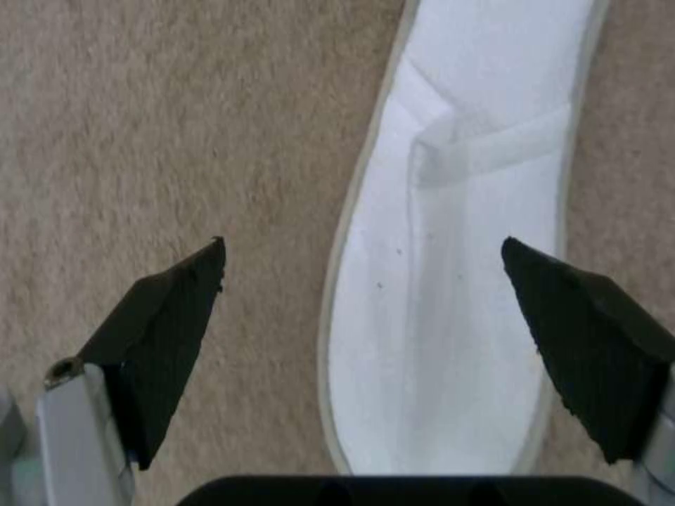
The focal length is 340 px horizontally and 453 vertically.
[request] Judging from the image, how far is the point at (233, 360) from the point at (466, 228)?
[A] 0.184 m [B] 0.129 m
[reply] [B] 0.129 m
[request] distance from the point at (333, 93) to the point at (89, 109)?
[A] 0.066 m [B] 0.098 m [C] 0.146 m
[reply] [C] 0.146 m
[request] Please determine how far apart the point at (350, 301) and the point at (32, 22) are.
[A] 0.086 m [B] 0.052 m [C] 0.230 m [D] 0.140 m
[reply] [C] 0.230 m
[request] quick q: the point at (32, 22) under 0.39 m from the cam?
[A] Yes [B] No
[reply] [A] Yes
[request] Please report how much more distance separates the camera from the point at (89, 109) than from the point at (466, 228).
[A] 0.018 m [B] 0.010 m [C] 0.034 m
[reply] [C] 0.034 m
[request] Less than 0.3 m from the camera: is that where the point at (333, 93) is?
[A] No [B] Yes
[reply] [B] Yes
